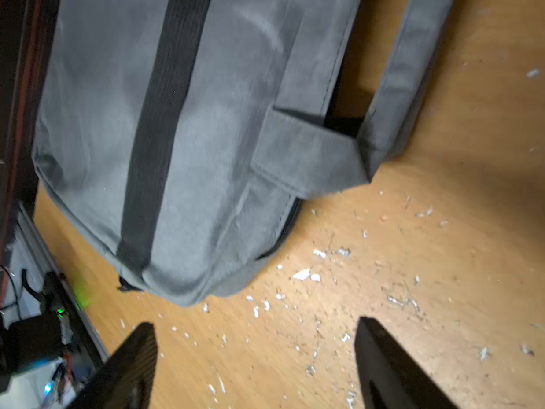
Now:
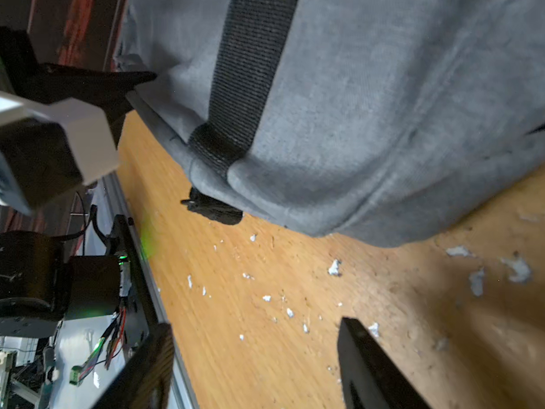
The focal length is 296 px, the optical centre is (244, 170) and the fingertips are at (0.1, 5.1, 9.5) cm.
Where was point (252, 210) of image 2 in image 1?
[157, 294]
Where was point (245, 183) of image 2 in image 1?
[152, 281]
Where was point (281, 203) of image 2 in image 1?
[169, 293]
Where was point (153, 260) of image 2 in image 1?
[90, 309]
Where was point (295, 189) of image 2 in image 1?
[174, 285]
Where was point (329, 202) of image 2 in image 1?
[188, 293]
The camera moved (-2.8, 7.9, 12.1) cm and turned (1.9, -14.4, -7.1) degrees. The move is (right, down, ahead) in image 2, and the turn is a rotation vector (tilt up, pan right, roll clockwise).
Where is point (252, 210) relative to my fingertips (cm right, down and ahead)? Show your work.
In image 1: (157, 294)
Lens distortion: small, but non-square pixels can throw off triangulation
Depth by eye ≈ 13.1 cm
Right of the camera ≈ 0.3 cm
Down from the camera ≈ 1.6 cm
From the fingertips = (right, down, depth) - fingertips = (0.3, 1.6, 13.1) - (0.1, 5.1, 9.5) = (0.2, -3.5, 3.6) cm
Would the fingertips close on that exact spot? no
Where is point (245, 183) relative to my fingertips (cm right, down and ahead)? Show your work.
In image 1: (152, 281)
Lens distortion: small, but non-square pixels can throw off triangulation
Depth by eye ≈ 12.2 cm
Right of the camera = (x - centre x) * depth / focal length = (245 - 244) * 12.2 / 296 = 0.0 cm
Down from the camera = (y - centre y) * depth / focal length = (183 - 170) * 12.2 / 296 = 0.5 cm
From the fingertips = (right, down, depth) - fingertips = (0.0, 0.5, 12.2) - (0.1, 5.1, 9.5) = (-0.1, -4.6, 2.7) cm
Would the fingertips close on that exact spot? no
